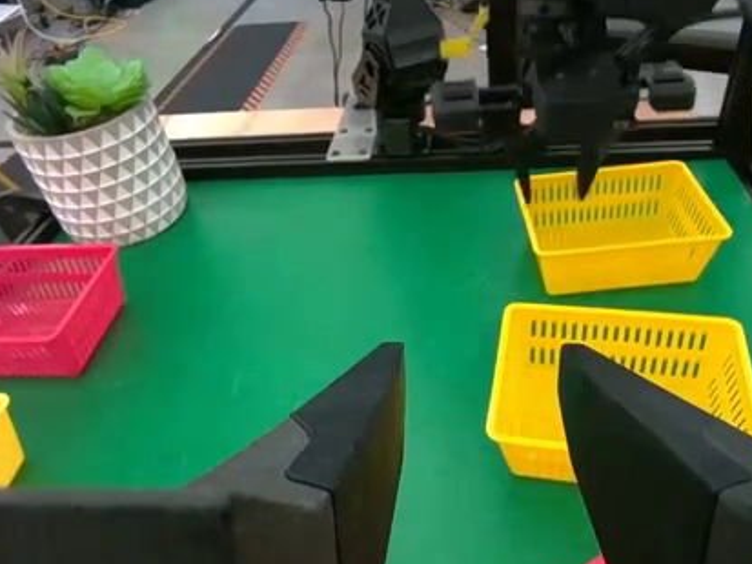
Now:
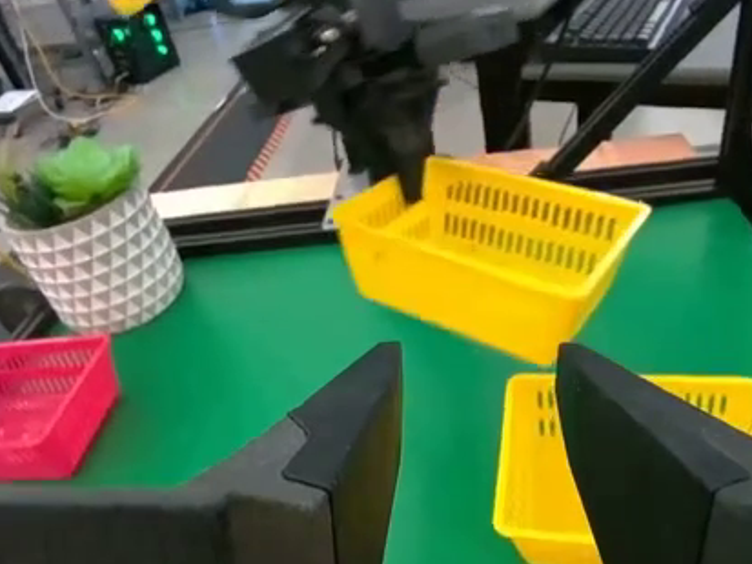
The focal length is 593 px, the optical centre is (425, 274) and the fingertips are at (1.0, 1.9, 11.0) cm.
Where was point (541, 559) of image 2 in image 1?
[525, 468]
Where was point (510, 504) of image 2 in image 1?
[502, 414]
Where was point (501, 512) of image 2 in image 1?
[493, 420]
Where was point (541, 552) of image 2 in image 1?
[525, 460]
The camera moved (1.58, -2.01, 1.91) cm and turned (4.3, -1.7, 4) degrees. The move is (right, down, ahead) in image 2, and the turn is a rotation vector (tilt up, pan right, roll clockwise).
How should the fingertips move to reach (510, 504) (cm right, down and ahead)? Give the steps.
In image 1: (502, 414)
Lens distortion: small
Without the rotation = (502, 414) rotated by (-4.3, 1.7, -4) degrees = (533, 456)
Parallax in y = 456 - 504 = -48 px
Pixels from centre = 456 - 274 = 182 px
Depth = (focal length · move down - pixels from centre · move ahead) / parallax = (593 · (-2.01) - 182 · 1.91) / (-48) = (-1191.93 - 347.62) / (-48) = -1539.55 / (-48) = 32.1 cm
Right of the camera ≈ 4.7 cm
Down from the camera ≈ 12.6 cm
Offset = (right, down, depth) - fingertips = (4.7, 12.6, 32.1) - (1.0, 1.9, 11.0) = (3.7, 10.7, 21.1) cm
Between the fingers? no
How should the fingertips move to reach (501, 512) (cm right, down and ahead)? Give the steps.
In image 1: (493, 420)
Lens distortion: small
Without the rotation = (493, 420) rotated by (-4.3, 1.7, -4) degrees = (524, 463)
Parallax in y = 463 - 512 = -49 px
Pixels from centre = 463 - 274 = 189 px
Depth = (focal length · move down - pixels from centre · move ahead) / parallax = (593 · (-2.01) - 189 · 1.91) / (-49) = (-1191.93 - 360.99) / (-49) = -1552.92 / (-49) = 31.7 cm
Right of the camera = (x - centre x) · depth / focal length = (501 - 425) · 31.7 / 593 = 4.1 cm
Down from the camera = (y - centre y) · depth / focal length = (512 - 274) · 31.7 / 593 = 12.7 cm
Offset = (right, down, depth) - fingertips = (4.1, 12.7, 31.7) - (1.0, 1.9, 11.0) = (3.1, 10.8, 20.7) cm
Between the fingers? no
